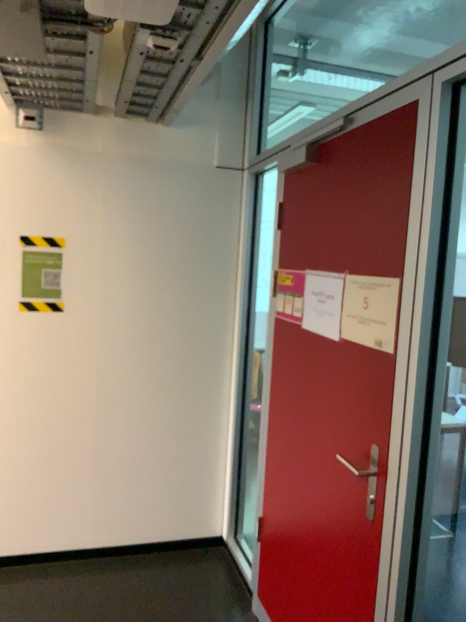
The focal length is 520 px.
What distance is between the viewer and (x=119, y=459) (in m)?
2.81

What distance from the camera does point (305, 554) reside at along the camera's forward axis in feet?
6.35

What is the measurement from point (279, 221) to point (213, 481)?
5.15ft

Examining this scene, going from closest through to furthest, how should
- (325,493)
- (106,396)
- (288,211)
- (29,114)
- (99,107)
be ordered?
(325,493), (288,211), (99,107), (29,114), (106,396)

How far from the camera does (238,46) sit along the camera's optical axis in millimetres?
2703

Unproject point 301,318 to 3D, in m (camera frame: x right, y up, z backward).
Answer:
(0.27, -0.06, -2.07)

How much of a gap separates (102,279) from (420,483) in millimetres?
1848

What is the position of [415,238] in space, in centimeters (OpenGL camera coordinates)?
(47, 17, -136)

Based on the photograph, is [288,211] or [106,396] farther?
[106,396]

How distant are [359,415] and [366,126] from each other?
899mm

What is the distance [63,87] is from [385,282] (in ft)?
4.95

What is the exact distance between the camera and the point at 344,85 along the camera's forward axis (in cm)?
373

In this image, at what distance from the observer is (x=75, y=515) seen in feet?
9.09

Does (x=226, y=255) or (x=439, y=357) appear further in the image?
(x=226, y=255)

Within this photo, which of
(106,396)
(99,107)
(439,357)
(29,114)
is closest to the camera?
(439,357)

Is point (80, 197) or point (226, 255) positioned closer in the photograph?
point (80, 197)

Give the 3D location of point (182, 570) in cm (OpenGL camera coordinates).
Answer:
(-26, -140, -276)

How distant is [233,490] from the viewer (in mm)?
2922

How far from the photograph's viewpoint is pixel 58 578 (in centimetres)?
263

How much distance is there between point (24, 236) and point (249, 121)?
131 centimetres

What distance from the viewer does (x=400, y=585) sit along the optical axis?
1409mm

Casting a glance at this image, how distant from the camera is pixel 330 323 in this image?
1818mm

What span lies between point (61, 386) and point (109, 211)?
930 millimetres
